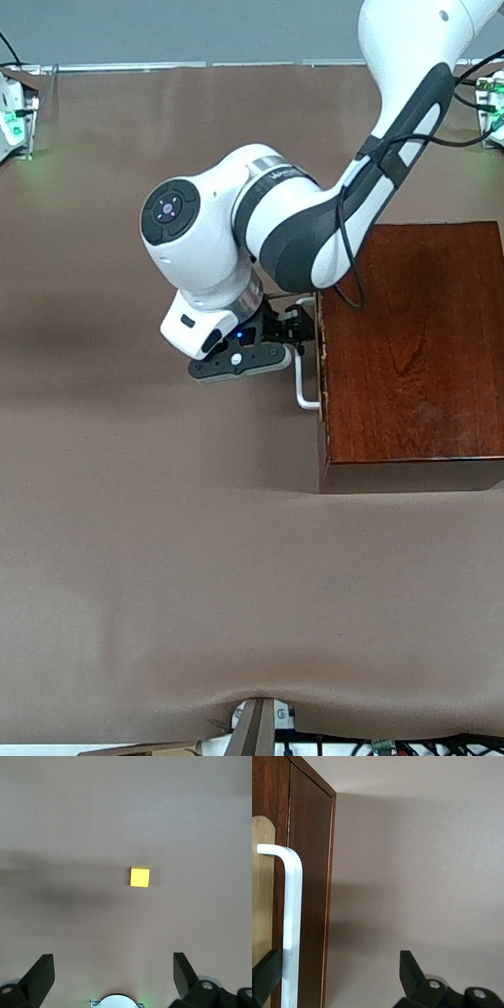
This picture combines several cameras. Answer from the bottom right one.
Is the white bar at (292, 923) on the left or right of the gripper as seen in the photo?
From what I can see, left.
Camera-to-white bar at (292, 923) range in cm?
Close to 14.4 cm.
